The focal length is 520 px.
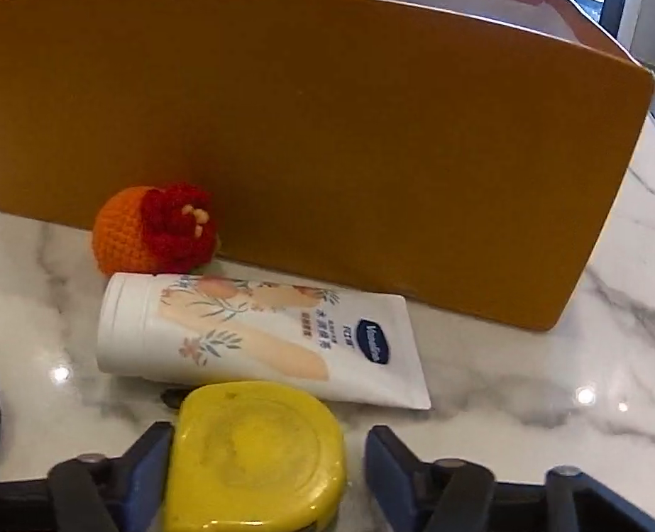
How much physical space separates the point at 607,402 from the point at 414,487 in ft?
0.44

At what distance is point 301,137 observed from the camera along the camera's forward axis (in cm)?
18.4

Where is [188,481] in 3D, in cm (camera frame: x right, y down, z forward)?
(-3.2, 5.1, 11.6)

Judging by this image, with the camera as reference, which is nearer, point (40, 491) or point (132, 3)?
point (40, 491)

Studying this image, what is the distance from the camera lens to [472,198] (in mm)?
183

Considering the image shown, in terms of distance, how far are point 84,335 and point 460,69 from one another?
0.541 feet

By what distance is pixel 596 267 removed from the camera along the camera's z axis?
10.06 inches

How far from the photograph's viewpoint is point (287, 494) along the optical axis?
116mm

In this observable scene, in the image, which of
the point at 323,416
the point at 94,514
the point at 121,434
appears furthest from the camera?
the point at 121,434

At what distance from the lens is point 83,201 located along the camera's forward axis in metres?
0.23

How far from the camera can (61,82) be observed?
0.19 meters

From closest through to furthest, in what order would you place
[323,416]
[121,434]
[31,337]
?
[323,416] → [121,434] → [31,337]

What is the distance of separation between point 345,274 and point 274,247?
0.101 feet

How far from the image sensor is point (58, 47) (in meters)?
0.18

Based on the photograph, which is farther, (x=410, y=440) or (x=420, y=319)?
(x=420, y=319)

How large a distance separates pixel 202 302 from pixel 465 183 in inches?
3.86

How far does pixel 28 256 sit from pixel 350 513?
18.4 cm

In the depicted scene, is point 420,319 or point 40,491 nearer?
point 40,491

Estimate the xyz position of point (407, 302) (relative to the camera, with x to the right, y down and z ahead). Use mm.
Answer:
(33, 15, 219)

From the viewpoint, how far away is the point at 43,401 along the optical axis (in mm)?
164

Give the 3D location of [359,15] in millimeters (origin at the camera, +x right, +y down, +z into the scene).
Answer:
(11, -78, 153)

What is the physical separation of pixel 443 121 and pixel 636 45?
2.79m

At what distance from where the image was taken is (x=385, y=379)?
17.6 centimetres
